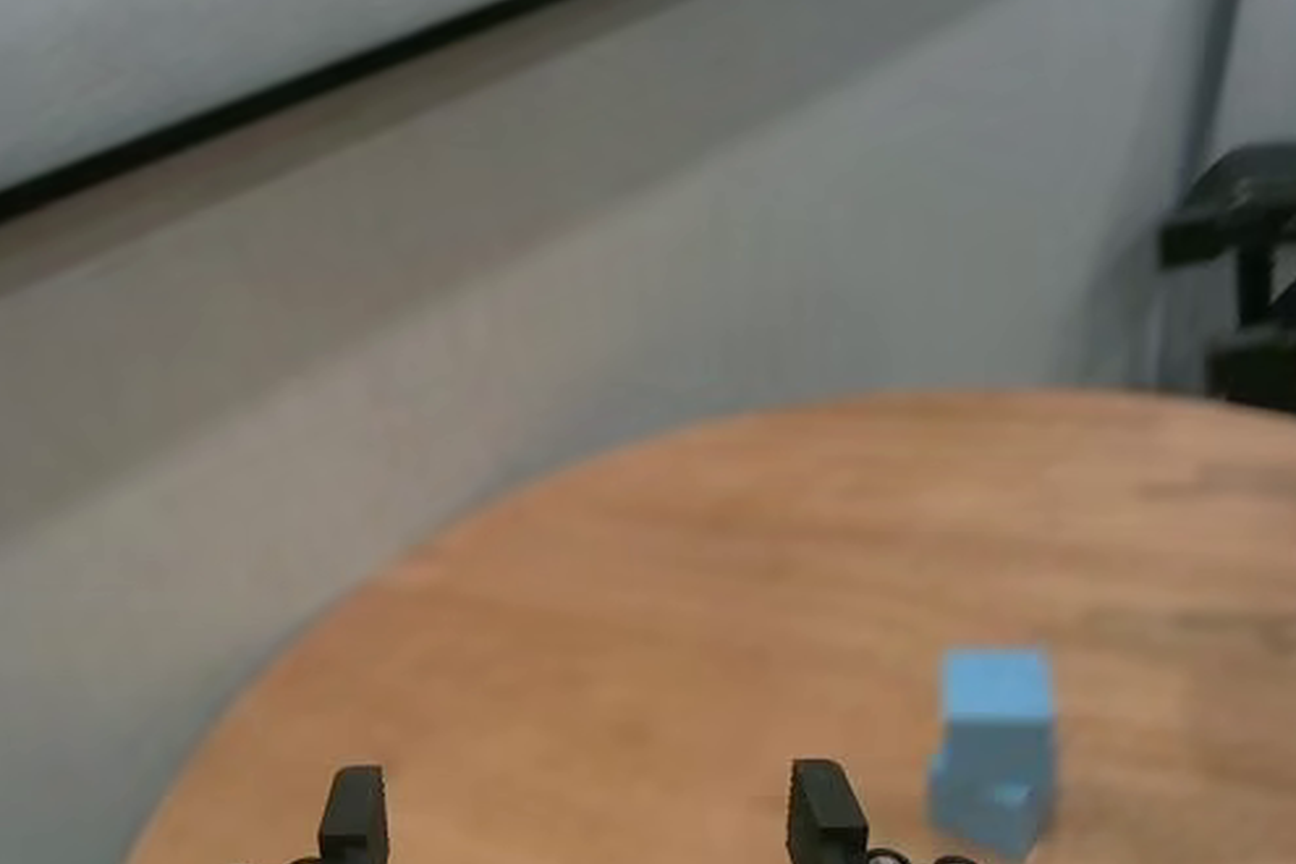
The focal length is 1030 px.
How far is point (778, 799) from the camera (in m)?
0.367
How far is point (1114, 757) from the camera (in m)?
0.345
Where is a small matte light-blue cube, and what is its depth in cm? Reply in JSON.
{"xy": [996, 692], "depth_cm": 30.4}
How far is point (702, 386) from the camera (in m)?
0.715
